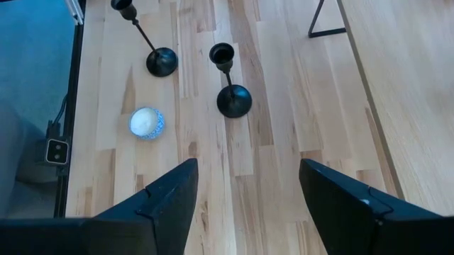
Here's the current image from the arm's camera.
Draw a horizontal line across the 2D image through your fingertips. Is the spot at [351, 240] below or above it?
below
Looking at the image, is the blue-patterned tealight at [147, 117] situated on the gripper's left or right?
left
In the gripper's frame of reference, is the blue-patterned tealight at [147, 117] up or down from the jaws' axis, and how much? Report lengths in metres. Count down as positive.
0.078
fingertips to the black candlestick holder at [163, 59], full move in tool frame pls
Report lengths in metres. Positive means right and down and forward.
(-0.153, -0.024, 0.402)
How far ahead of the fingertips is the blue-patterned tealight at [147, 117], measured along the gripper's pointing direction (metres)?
0.320
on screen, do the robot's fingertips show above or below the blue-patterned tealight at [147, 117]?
below
